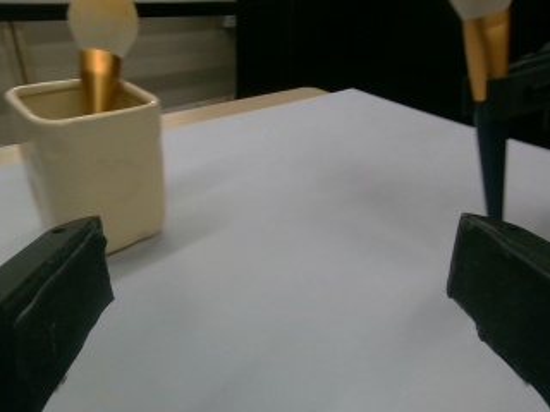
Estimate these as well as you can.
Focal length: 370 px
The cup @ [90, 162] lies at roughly 8.6 inches from the camera.
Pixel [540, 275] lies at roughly 2.8 inches from the camera.
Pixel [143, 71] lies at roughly 61.8 inches from the camera.
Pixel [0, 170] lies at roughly 13.6 inches from the camera.
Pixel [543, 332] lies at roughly 2.7 inches from the camera.
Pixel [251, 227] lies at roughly 12.5 inches from the camera.
